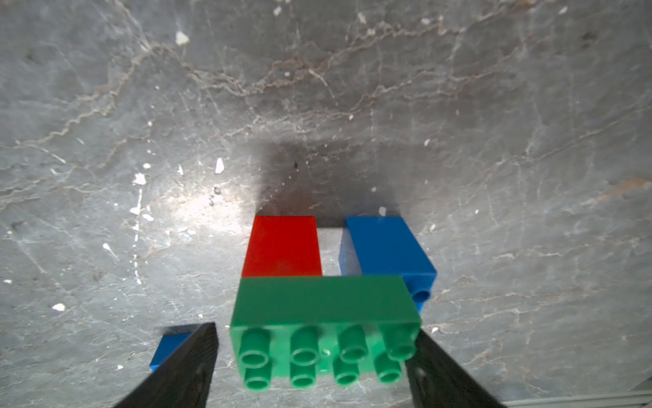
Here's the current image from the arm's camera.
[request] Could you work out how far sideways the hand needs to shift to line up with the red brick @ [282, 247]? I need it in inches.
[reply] Something like 0.6 inches left.
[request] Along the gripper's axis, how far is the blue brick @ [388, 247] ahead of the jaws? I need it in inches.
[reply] Estimated 1.0 inches.
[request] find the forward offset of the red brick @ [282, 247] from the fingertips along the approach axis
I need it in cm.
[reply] Close to 2.2 centimetres.
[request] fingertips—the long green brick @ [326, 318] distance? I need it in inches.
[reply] That's about 1.1 inches.
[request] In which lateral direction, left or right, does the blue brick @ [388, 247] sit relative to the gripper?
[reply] It's right for the blue brick @ [388, 247].
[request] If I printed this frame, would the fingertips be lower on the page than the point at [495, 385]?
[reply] No.
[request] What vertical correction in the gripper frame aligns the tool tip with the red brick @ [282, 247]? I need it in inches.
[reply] The gripper's vertical error to the red brick @ [282, 247], expressed in its own frame, is 1.0 inches up.
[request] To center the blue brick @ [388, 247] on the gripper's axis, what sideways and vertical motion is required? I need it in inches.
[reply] The gripper should go 1.3 inches right and 0.9 inches up.
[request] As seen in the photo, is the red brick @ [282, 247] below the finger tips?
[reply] No.
